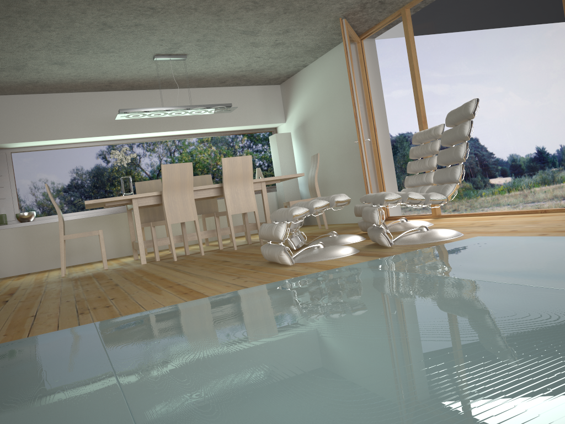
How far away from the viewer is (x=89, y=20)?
4.71 meters

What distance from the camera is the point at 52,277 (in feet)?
17.7

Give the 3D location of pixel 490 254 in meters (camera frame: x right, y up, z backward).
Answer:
(1.11, -0.30, -2.62)

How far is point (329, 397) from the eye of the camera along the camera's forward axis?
1.08 meters

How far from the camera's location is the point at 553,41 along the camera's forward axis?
4.07 meters

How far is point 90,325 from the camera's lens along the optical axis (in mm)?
2304

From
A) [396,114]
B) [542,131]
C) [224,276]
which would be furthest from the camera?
[396,114]

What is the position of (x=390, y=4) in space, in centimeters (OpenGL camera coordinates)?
(121, 216, -548)

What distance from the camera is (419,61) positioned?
5.52 m

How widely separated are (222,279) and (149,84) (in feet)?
15.9

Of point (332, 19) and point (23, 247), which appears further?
point (23, 247)

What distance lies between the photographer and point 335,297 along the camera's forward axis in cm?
210

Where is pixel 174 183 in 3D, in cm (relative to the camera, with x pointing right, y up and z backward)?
(-115, 15, -520)

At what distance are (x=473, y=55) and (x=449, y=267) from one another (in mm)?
3169

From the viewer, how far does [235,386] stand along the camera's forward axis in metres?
1.23

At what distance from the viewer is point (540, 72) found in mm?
4208

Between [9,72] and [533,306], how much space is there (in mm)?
6165

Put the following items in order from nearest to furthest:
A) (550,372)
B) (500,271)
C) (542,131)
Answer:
(550,372) < (500,271) < (542,131)

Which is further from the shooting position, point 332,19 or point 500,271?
point 332,19

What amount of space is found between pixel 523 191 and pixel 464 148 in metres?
1.43

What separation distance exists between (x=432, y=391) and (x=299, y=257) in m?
2.48

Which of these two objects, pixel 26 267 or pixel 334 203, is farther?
pixel 26 267

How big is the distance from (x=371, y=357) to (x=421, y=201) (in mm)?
2345
